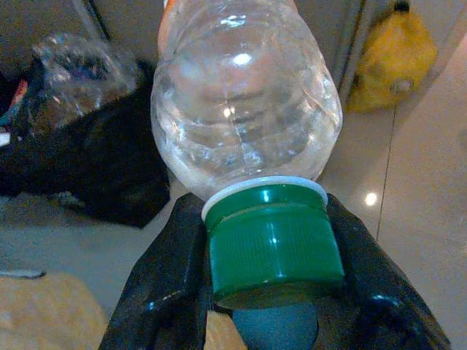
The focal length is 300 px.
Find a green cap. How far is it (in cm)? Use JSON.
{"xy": [271, 243], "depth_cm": 5.8}
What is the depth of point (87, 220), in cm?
87.0
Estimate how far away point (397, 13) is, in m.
0.85
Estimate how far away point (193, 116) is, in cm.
8.6
